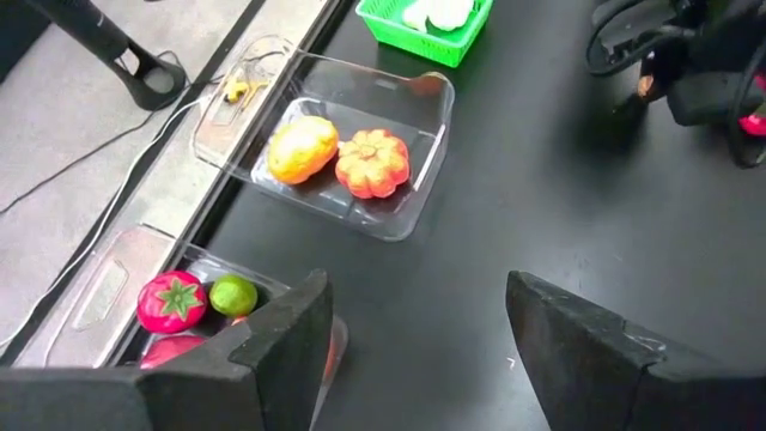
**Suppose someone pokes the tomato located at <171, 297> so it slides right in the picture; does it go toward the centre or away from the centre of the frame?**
toward the centre

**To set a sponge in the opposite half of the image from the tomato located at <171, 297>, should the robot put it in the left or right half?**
right

